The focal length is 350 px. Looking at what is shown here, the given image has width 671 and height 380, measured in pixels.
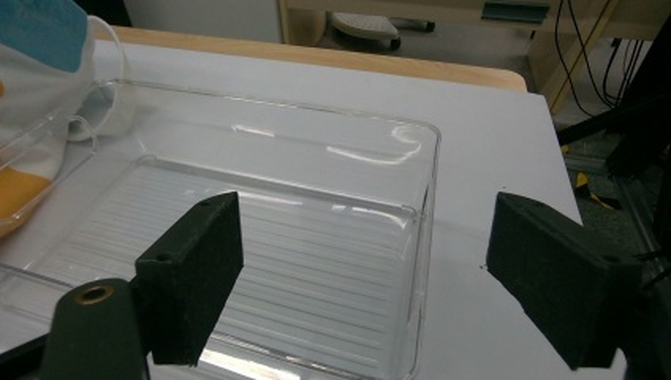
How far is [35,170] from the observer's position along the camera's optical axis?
0.920ft

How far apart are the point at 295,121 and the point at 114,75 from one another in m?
0.257

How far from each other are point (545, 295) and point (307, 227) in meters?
0.194

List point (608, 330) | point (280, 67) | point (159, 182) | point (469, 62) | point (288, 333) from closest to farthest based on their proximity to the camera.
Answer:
point (608, 330), point (288, 333), point (159, 182), point (280, 67), point (469, 62)

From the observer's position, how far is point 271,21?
146.1 cm

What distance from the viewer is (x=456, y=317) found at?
20.8 cm

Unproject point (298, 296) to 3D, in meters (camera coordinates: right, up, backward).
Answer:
(-0.023, -0.068, -0.219)

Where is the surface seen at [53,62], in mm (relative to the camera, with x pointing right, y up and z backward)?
(-225, 102, -273)

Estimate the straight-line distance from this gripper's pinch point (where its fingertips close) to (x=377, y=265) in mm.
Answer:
132

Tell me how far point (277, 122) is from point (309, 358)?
234 mm

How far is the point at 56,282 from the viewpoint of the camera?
22.5cm

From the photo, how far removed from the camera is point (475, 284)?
0.734 ft

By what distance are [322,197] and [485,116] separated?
203mm

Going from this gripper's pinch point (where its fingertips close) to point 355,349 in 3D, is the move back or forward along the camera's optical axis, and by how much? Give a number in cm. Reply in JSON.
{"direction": "forward", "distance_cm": 8.4}

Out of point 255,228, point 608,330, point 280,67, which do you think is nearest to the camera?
point 608,330

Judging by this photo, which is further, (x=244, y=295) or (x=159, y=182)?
(x=159, y=182)

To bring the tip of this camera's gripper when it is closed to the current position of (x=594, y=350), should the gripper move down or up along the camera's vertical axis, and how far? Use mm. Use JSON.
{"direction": "down", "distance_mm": 25}

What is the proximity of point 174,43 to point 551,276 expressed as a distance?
60.1cm

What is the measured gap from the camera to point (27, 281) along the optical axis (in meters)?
0.227

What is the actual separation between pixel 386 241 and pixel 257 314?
0.332 ft

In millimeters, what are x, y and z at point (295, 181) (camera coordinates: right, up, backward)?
(-34, 7, -293)

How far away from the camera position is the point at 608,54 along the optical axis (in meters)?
1.277

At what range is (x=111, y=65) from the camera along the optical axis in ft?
1.464

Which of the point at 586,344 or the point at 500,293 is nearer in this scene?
the point at 586,344

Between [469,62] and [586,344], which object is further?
[469,62]

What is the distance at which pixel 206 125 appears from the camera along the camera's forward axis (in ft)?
1.154

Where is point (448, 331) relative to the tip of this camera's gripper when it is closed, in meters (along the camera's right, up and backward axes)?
(0.058, -0.077, -0.089)
